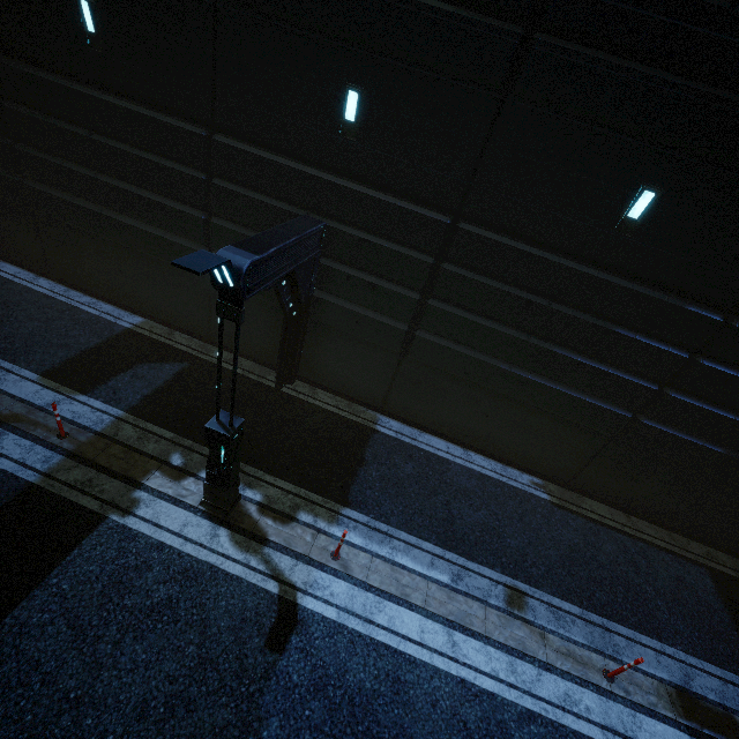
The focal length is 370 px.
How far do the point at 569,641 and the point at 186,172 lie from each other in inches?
534

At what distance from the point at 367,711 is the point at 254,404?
7069 millimetres

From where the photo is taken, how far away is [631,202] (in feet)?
23.5

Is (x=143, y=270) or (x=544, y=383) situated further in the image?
(x=143, y=270)

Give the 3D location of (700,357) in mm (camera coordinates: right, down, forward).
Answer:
(7309, -268, 8164)

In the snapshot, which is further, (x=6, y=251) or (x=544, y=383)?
(x=6, y=251)

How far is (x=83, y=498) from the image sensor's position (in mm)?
7195

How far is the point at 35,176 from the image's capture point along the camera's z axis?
10.3 metres

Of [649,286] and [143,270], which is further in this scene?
[143,270]

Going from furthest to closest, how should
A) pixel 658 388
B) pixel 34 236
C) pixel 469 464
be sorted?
pixel 34 236 → pixel 469 464 → pixel 658 388

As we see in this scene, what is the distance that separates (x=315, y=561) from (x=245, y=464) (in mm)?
2786

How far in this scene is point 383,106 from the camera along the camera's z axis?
7.47 m

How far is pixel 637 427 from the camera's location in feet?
30.6

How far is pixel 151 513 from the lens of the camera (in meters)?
7.31

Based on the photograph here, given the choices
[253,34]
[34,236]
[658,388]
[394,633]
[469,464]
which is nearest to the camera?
[394,633]

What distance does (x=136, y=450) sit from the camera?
8312mm

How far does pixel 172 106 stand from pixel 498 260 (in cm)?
829

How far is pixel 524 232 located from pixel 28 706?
11268 millimetres

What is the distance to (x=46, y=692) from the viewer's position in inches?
200

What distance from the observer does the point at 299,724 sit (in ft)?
18.0

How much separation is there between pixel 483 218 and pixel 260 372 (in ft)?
24.9

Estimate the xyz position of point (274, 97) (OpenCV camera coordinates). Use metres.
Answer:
(-2.04, -5.82, 7.91)

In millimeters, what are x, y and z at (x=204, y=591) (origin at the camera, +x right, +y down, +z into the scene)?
(-2898, 3915, 6508)
